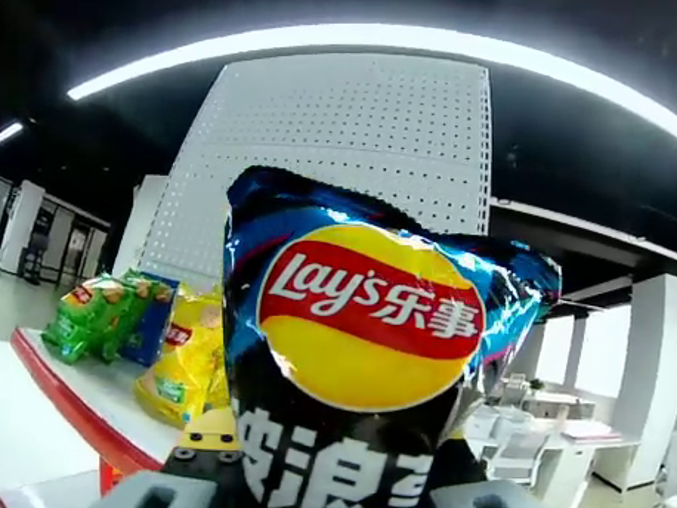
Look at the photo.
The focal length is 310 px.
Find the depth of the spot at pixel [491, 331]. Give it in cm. ~6.6 centimetres
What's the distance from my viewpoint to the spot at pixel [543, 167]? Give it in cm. ~208.2 centimetres
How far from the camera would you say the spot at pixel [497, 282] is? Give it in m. ~0.077 metres
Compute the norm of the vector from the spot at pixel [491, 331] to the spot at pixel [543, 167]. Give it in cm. ~270.0 centimetres
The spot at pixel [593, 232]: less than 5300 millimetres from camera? Yes
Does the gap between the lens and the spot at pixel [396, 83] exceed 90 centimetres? No
